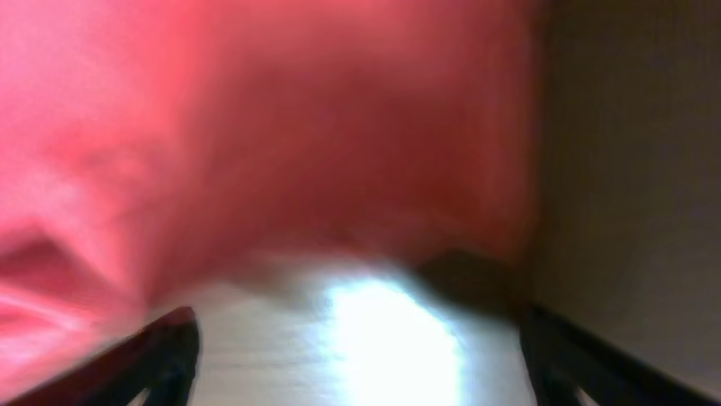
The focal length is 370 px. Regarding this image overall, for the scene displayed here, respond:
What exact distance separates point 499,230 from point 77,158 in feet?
0.422

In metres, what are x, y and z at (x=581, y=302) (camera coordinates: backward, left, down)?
(-0.092, -0.057, 0.026)

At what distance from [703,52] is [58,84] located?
0.167 m

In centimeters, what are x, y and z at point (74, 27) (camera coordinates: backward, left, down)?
(-10.4, 8.1, -5.0)

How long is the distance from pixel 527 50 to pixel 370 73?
0.037 m

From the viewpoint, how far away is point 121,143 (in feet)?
0.362

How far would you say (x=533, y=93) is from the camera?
0.084 m

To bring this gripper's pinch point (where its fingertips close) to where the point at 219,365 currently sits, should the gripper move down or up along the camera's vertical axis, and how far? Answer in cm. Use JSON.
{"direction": "down", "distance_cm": 2.0}

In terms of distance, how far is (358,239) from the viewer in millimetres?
101

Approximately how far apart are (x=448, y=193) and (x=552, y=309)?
0.041 meters

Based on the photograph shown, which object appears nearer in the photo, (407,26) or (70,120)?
(407,26)

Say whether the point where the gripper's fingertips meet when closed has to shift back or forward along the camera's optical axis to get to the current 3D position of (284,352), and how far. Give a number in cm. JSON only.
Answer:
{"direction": "forward", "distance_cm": 2.0}

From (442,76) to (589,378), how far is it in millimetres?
70

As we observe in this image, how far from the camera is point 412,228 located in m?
0.097

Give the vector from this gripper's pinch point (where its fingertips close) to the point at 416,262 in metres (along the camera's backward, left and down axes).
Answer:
(-0.005, -0.016, -0.018)

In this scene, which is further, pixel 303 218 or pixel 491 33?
pixel 303 218

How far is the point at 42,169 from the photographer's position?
11.8cm

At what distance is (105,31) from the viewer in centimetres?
10.3

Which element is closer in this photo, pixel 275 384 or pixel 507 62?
pixel 507 62

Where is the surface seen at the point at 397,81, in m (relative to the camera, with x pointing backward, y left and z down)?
(-0.090, -0.010, -0.029)

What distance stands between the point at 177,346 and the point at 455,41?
0.096 meters

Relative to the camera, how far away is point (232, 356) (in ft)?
0.392

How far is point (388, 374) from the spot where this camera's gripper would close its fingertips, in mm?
24

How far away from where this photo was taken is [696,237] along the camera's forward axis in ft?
0.275

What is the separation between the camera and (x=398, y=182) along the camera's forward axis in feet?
0.314
